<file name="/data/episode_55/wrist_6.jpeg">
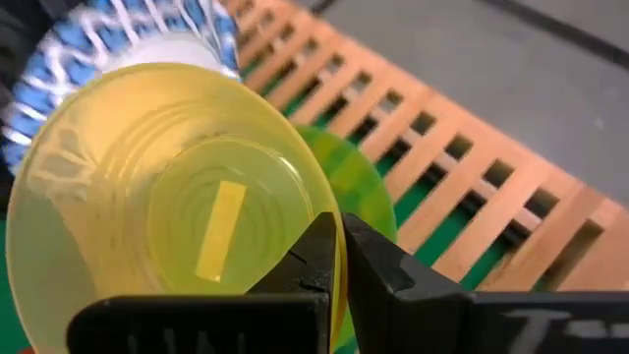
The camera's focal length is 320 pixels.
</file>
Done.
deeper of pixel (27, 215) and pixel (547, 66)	pixel (547, 66)
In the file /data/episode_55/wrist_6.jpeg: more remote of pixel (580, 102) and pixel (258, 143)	pixel (580, 102)
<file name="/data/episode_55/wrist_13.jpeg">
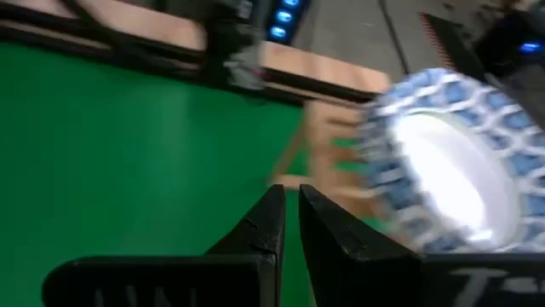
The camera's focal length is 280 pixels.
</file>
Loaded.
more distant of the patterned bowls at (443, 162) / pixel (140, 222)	pixel (140, 222)
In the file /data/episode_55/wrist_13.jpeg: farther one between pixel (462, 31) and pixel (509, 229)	pixel (462, 31)
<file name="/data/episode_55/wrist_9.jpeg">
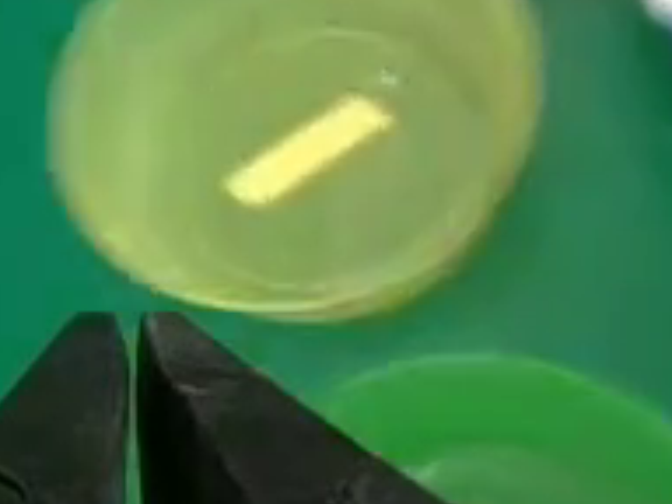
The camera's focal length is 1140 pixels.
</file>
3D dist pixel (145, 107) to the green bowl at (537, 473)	14.6 cm
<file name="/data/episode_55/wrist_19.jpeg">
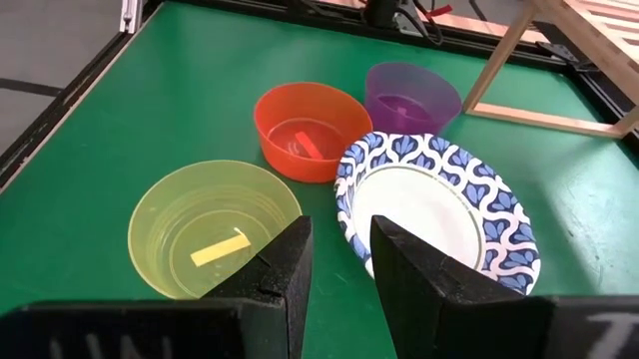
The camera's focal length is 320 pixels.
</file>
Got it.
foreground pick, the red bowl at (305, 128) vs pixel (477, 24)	the red bowl at (305, 128)
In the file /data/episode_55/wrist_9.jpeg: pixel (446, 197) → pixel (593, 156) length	3.8 cm
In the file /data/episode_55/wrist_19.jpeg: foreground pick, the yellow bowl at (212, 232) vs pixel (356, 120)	the yellow bowl at (212, 232)
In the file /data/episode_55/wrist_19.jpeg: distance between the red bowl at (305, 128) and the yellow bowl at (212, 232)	16.1 cm
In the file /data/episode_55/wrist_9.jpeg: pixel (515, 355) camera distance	30.8 cm
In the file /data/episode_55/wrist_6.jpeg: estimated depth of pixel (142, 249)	14.3 cm
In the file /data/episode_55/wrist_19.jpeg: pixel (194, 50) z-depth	44.1 cm
